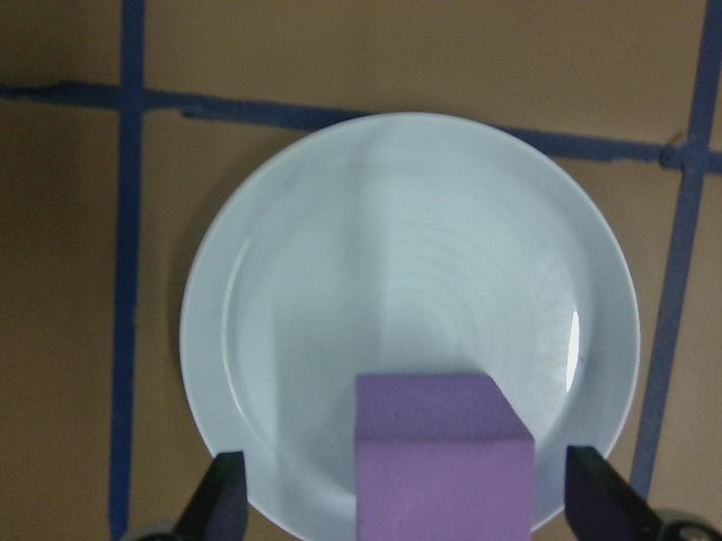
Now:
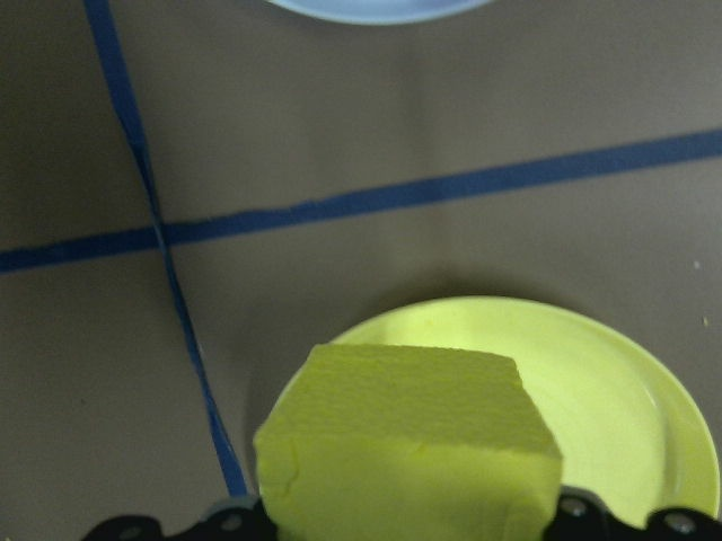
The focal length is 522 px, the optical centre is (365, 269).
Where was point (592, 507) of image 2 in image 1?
on the gripper
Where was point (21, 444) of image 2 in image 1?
out of view
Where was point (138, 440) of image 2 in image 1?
out of view
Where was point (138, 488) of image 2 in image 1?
out of view
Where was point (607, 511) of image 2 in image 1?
on the gripper
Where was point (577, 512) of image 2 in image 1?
on the gripper
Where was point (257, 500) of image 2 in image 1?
on the gripper
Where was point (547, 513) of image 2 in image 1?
on the gripper
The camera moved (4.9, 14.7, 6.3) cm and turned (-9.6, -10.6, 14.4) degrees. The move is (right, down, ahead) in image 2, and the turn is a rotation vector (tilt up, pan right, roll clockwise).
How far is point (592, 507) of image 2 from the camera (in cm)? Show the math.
Match in image 1: it moves with the camera, so can't triangulate
Depth by eye ≈ 10.9 cm
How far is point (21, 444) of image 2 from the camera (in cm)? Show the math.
Match in image 1: out of view, so can't triangulate
Depth by eye ≈ 27.4 cm
